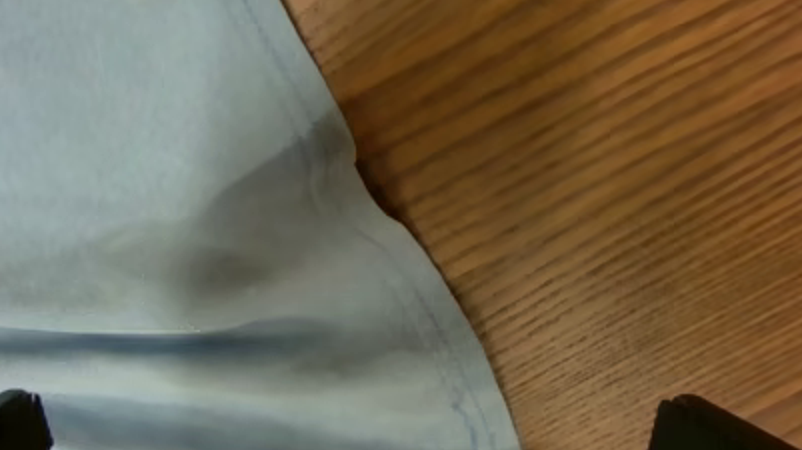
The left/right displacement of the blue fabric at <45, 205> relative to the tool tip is 9.7 cm to the left.
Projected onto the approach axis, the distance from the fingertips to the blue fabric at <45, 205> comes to 11.2 cm.
